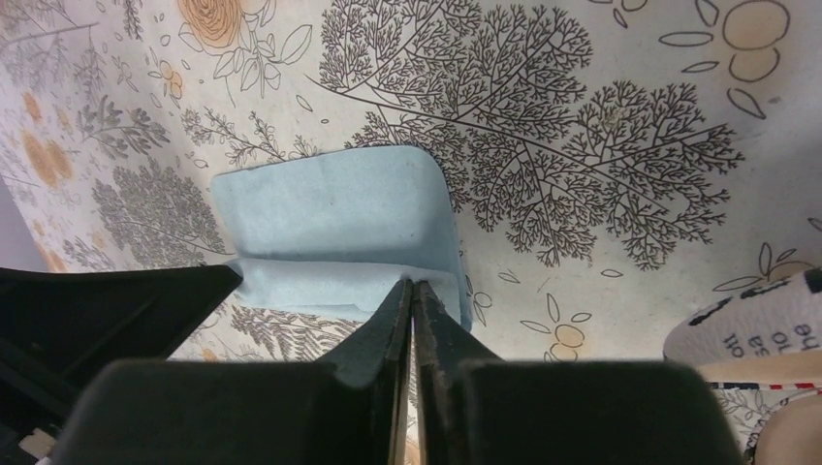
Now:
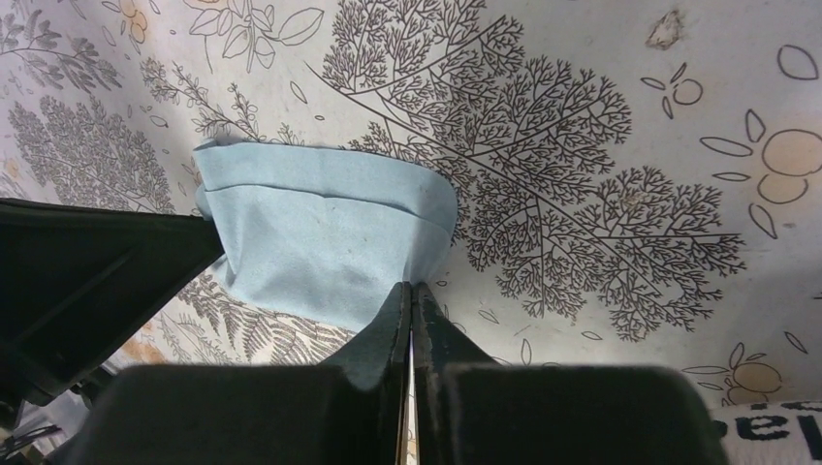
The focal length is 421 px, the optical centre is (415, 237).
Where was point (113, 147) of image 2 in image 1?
[169, 198]
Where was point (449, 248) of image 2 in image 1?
[455, 217]
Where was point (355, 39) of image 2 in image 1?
[340, 41]
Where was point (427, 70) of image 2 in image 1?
[404, 50]
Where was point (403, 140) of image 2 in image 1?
[397, 121]
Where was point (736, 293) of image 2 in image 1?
[742, 188]
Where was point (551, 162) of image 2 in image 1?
[528, 103]
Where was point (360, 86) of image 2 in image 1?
[352, 82]
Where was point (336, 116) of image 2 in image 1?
[338, 115]
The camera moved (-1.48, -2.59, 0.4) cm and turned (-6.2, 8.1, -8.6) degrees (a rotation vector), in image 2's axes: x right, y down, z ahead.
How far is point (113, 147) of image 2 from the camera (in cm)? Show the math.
In image 1: (169, 198)
Lens distortion: small
With the camera's turn undone = (169, 198) rotated by (6.2, -8.1, 8.6) degrees = (88, 99)
Shift in y = 99 - 147 = -48 px
Pixels from centre = 99 - 237 = -138 px
Depth = (focal length × move down - pixels from centre × move ahead) / shift = (421 × (-2.59) - (-138) × 0.4) / (-48) = (-1090.39 - (-55.2)) / (-48) = -1035.19 / (-48) = 21.6 cm
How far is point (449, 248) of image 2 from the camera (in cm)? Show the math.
In image 1: (455, 217)
Lens distortion: small
With the camera's turn undone = (455, 217) rotated by (6.2, -8.1, 8.6) degrees = (402, 173)
Shift in y = 173 - 248 = -75 px
Pixels from centre = 173 - 237 = -64 px
Depth = (focal length × move down - pixels from centre × move ahead) / shift = (421 × (-2.59) - (-64) × 0.4) / (-75) = (-1090.39 - (-25.6)) / (-75) = -1064.79 / (-75) = 14.2 cm
